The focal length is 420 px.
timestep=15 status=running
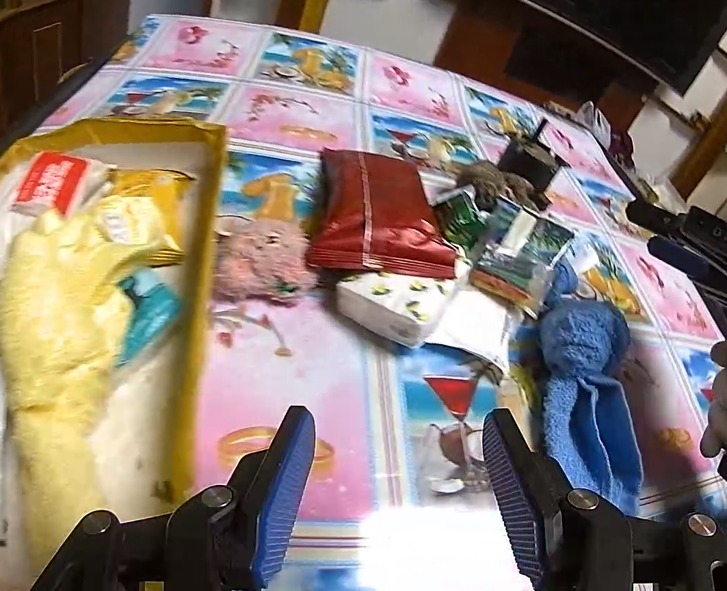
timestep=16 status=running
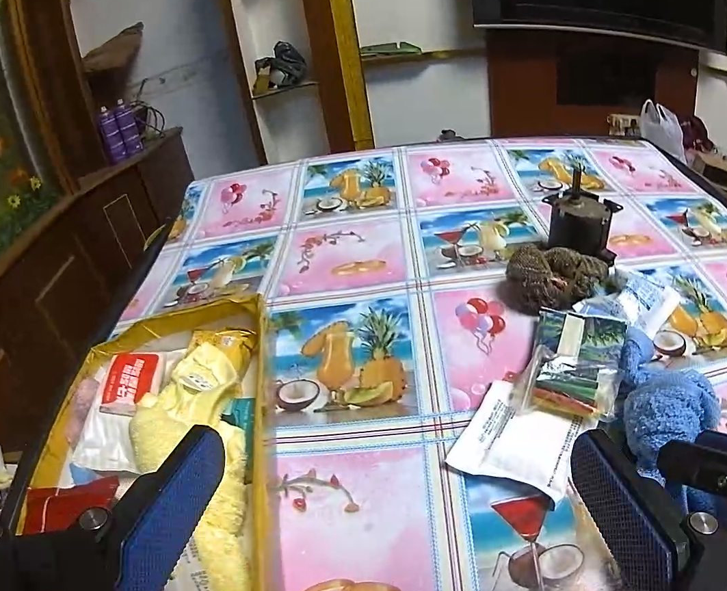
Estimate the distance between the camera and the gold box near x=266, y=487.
19.2 centimetres
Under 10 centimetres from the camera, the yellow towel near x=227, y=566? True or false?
False
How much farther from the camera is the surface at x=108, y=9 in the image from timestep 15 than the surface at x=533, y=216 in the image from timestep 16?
58.2 centimetres
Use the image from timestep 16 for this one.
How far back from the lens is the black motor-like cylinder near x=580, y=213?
31.8 centimetres
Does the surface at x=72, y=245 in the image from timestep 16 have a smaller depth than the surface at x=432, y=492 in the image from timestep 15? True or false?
False
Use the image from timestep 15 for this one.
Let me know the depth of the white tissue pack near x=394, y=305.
21.9 centimetres
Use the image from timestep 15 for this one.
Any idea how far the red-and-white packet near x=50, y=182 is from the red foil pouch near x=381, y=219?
21.0 centimetres
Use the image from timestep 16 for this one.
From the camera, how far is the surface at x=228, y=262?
46.3 centimetres
